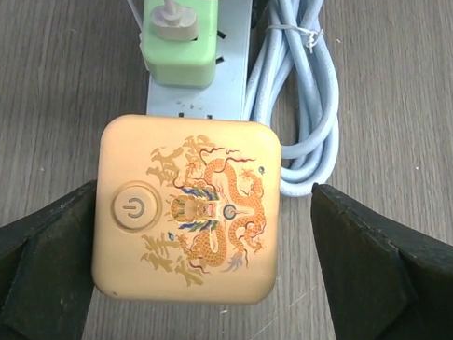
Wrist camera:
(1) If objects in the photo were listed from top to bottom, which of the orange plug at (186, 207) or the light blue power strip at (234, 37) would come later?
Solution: the orange plug
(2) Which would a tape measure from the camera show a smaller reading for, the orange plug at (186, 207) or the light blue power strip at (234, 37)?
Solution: the orange plug
